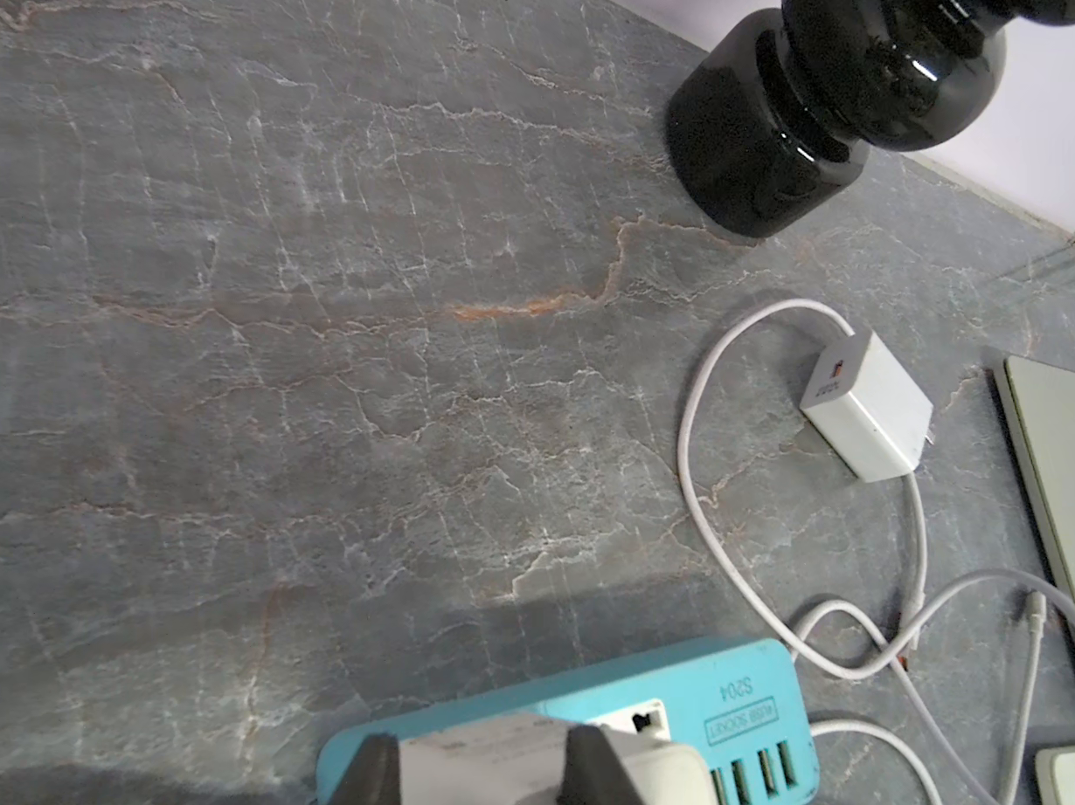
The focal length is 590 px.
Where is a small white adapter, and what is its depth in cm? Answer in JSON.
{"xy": [865, 403], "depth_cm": 27.4}
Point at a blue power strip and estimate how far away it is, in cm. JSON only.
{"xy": [708, 694], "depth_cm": 19.0}
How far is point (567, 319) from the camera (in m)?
0.244
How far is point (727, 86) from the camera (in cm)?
27.3
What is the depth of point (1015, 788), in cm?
28.5
